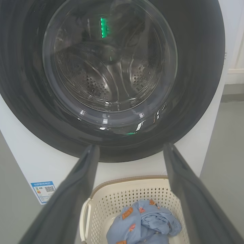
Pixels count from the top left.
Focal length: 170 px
If I'm looking through this camera, how far away is the point at [4, 130], in cm? Round it. Answer in a sentence.
The point at [4, 130] is at a depth of 41 cm.
Give the depth of the clothes near [144, 223] relative to the camera. (in cm) Round it. Answer in a sentence.
The camera depth at the clothes near [144, 223] is 40 cm.
Tell me the distance from the viewpoint to the door near [21, 102]. (in cm) Round it. Answer in a sentence.
The door near [21, 102] appears at a camera distance of 36 cm.
